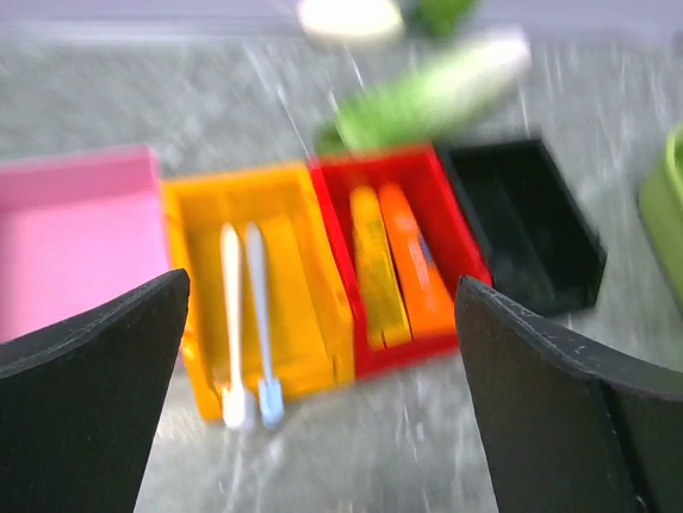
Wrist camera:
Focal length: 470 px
<question>What's the forward offset of the black bin at (544, 253) from the fingertips along the tool axis?
A. 34.5 cm B. 96.5 cm C. 57.7 cm D. 20.6 cm</question>
<answer>D</answer>
<question>Give the horizontal offset in the image from the fingertips to the black bin at (544, 253).
A. 21.3 cm to the left B. 21.3 cm to the right</question>
<answer>B</answer>
<question>Tell me whether the jaws would still fall short of the yellow bin at (273, 197) once pushed 10 cm along their axis.
A. Yes B. No</question>
<answer>A</answer>
<question>Is the target, the yellow bin at (273, 197), left or right of where the fingers are?
A. right B. left</question>
<answer>B</answer>
